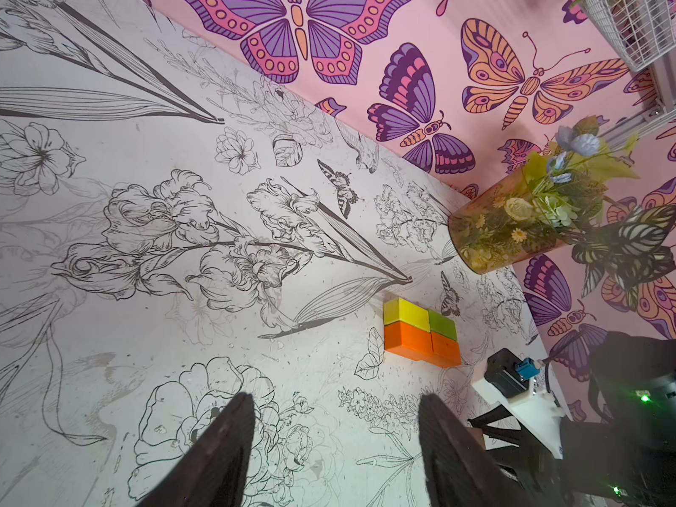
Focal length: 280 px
Q: Between the spot at pixel (262, 234) and the spot at pixel (33, 229), which is at greater depth?
A. the spot at pixel (262, 234)
B. the spot at pixel (33, 229)
A: A
Q: Is the spot at pixel (345, 157) more than 0.2 meters from where the picture was taken?
A. Yes
B. No
A: A
Q: Distance between the spot at pixel (575, 429) and the spot at pixel (61, 437) please
A. 0.24 meters
B. 0.42 meters
A: B
Q: Tell me the distance from the camera to the spot at pixel (346, 281).
A. 0.37 meters
B. 1.04 meters
C. 0.62 meters
D. 0.22 meters
A: A
